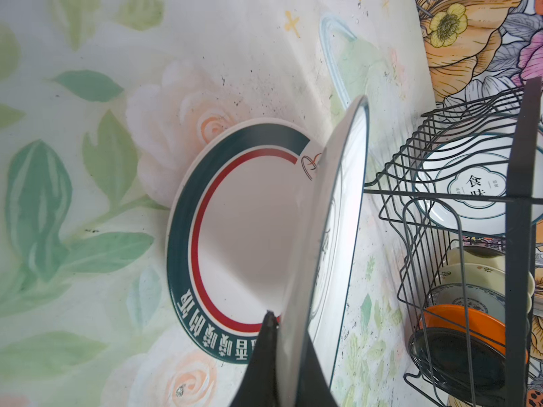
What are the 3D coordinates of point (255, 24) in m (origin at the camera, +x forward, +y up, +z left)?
(0.191, 0.142, 0.013)

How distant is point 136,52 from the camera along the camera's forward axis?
0.142 metres

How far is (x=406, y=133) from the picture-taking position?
1.269 feet

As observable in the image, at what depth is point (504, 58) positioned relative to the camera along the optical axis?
369 mm

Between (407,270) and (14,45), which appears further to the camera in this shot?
(407,270)

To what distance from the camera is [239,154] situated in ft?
0.545

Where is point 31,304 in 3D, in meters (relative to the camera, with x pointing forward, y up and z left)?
(0.124, -0.047, 0.120)

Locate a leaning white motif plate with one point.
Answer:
[470, 190]

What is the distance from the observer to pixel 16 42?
0.113 meters

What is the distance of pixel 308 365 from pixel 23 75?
173 mm

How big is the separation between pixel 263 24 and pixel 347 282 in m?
0.235

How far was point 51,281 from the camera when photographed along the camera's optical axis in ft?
0.418

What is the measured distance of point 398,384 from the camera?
1.371 ft

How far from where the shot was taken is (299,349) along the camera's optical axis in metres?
0.068

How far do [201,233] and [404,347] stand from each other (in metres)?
0.462

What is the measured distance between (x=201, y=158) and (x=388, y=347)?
42.3 centimetres

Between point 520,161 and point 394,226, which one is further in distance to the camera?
point 394,226

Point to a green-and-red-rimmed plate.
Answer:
[241, 229]

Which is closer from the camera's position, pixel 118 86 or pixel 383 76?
pixel 118 86
